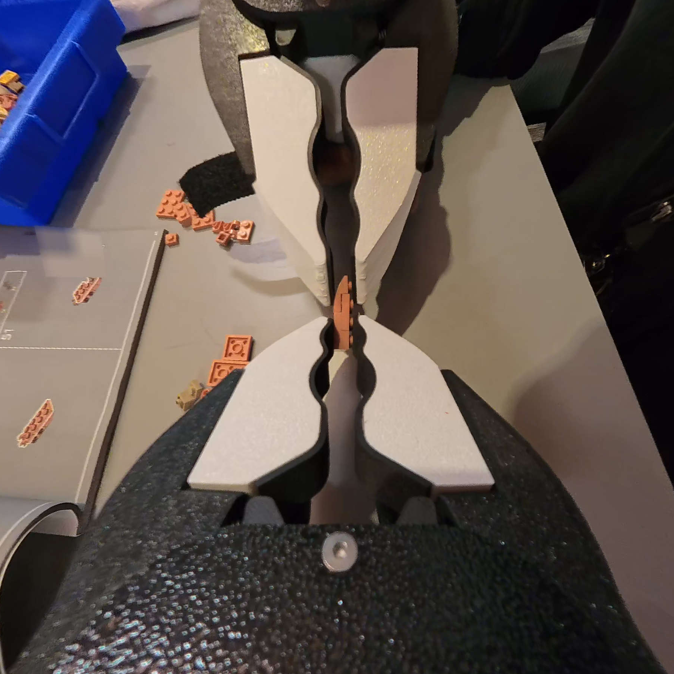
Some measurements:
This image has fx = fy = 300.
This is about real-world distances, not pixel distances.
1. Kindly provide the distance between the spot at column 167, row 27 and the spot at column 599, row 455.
Around 51.2 centimetres, point to point.
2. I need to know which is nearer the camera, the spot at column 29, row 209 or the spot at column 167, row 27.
Looks like the spot at column 29, row 209.
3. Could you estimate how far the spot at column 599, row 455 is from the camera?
About 14.1 centimetres from the camera.
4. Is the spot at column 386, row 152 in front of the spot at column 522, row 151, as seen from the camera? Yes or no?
Yes.
